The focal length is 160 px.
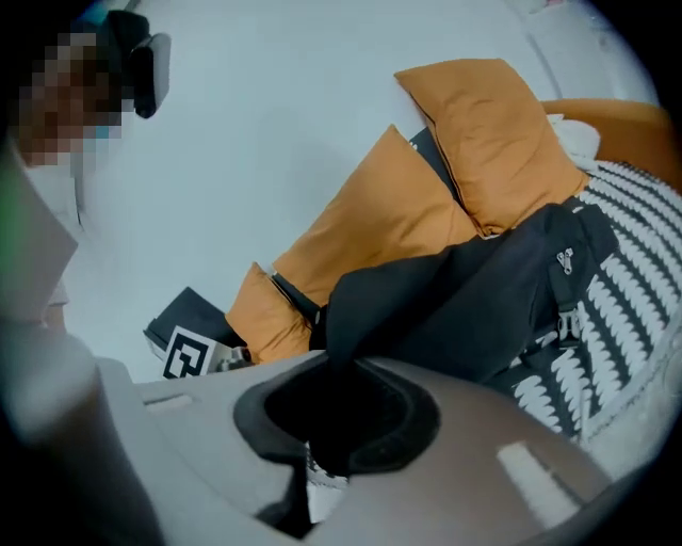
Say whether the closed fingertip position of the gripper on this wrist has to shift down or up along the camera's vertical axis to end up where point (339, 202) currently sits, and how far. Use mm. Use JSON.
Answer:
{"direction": "up", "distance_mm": 217}

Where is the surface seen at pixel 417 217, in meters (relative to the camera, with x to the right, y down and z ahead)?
(0.159, -0.121, 0.320)

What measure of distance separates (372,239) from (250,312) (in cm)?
56.1

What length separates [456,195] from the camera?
0.352 meters

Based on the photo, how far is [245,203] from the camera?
505mm

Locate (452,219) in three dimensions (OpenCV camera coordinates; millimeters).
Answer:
(247, -122, 316)

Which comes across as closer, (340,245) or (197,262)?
(340,245)

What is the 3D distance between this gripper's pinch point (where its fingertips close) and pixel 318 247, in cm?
31.6

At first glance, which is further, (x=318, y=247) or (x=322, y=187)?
(x=322, y=187)

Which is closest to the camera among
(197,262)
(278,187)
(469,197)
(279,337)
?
(469,197)

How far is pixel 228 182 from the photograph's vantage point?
460 millimetres

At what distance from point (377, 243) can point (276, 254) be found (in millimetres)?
437

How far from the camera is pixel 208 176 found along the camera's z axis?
1.438 feet

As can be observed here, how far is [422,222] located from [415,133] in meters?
0.328

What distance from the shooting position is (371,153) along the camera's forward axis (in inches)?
13.12

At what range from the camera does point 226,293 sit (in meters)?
0.753

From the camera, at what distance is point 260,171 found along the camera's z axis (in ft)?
1.470

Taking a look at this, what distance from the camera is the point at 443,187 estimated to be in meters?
0.315

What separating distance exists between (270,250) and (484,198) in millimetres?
706

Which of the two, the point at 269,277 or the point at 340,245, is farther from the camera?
the point at 269,277

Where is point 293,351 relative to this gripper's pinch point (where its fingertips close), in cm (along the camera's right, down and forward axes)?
(-17.8, 24.0, 44.5)

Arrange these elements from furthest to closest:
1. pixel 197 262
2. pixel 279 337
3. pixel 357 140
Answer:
pixel 197 262 > pixel 279 337 > pixel 357 140

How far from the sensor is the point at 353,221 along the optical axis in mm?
346

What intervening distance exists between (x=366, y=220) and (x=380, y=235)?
0.046 meters

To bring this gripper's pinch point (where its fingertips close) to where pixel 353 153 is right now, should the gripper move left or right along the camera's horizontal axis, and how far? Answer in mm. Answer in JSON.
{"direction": "right", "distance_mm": 37}

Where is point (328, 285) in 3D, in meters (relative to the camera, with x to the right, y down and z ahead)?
(-0.039, 0.033, 0.429)

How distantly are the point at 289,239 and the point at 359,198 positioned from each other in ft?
1.143
